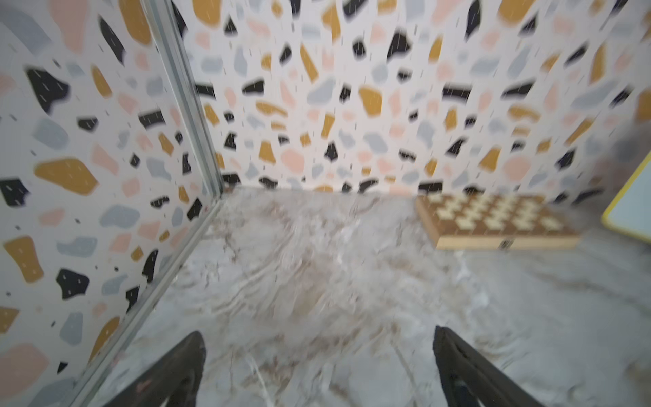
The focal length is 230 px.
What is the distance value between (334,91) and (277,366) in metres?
0.436

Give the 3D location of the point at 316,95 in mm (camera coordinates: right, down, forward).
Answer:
(-11, -215, 455)

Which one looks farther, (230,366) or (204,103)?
(204,103)

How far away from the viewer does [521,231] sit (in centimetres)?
40.3

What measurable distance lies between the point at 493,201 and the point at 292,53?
0.480 m

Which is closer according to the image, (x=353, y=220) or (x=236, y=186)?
(x=353, y=220)

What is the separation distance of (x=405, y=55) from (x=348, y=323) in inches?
16.79

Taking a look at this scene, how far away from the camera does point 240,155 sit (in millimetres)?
545

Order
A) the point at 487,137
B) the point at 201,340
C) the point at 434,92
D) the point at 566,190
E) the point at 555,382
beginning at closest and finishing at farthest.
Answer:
the point at 201,340 < the point at 555,382 < the point at 434,92 < the point at 487,137 < the point at 566,190

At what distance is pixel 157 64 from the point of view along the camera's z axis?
0.399m

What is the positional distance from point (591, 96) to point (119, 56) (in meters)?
0.791

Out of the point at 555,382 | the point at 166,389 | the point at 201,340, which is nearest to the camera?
the point at 166,389

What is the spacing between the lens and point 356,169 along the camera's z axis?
1.776ft

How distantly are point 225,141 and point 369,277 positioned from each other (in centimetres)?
42.1

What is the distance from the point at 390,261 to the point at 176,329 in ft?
1.064

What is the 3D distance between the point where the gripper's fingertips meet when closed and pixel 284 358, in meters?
0.217

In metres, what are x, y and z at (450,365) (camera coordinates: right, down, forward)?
(0.046, 0.052, 0.082)

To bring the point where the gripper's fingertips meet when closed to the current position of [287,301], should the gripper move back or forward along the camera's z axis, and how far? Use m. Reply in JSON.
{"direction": "forward", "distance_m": 0.235}

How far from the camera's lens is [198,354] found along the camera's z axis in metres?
0.089

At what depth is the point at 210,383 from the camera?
254 millimetres

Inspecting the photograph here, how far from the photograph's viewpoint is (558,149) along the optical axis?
473 mm

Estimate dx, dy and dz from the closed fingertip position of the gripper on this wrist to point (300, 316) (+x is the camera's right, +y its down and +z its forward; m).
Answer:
(-0.029, 0.084, 0.219)

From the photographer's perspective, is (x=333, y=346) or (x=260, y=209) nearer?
(x=333, y=346)

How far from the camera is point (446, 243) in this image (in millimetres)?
390

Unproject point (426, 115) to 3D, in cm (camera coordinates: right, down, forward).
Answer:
(21.1, -18.1, 46.0)

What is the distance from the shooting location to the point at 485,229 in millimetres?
405

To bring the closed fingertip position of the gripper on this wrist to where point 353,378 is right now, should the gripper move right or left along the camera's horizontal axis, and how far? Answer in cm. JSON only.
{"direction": "right", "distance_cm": 3.6}
